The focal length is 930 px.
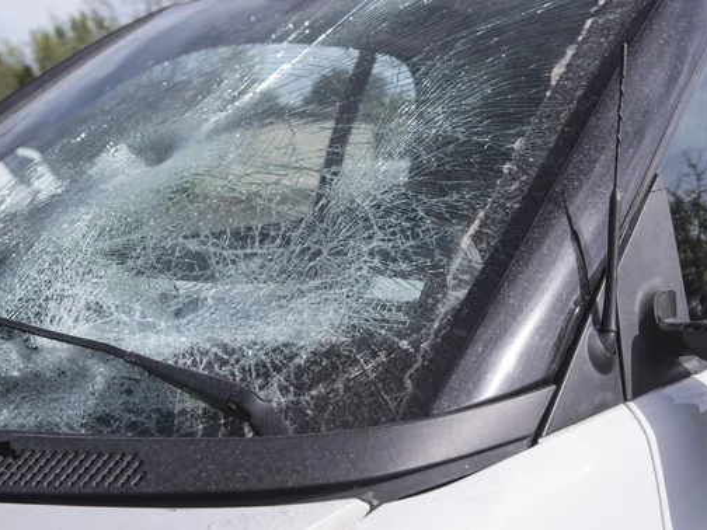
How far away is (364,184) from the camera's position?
1.49 m

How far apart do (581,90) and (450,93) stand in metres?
0.24

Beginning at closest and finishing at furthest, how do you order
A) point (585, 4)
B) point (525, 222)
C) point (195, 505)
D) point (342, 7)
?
point (195, 505) → point (525, 222) → point (585, 4) → point (342, 7)

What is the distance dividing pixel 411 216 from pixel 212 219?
0.35 metres

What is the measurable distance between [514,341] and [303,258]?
0.37m

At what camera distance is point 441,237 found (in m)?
1.36

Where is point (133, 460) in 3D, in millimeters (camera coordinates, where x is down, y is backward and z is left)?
(240, -1142, 269)

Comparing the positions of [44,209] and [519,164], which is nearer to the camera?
[519,164]

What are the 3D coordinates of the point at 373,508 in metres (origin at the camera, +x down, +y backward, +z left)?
(0.28, -1.07, -0.02)

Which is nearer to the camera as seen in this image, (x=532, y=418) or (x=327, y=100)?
(x=532, y=418)

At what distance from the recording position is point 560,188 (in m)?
1.30

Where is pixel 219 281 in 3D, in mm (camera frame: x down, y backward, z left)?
(25, -1452, 209)

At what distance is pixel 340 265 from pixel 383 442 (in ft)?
1.17

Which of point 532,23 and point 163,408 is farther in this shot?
point 532,23

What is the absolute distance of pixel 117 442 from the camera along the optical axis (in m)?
1.18

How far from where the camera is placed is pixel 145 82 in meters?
2.02

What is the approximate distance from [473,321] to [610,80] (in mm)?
456

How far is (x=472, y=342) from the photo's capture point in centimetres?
120

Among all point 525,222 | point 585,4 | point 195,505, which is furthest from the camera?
point 585,4

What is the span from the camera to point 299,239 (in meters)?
1.45

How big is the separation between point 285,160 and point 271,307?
0.33m

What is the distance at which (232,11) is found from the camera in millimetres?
2115

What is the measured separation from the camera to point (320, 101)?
1682 millimetres
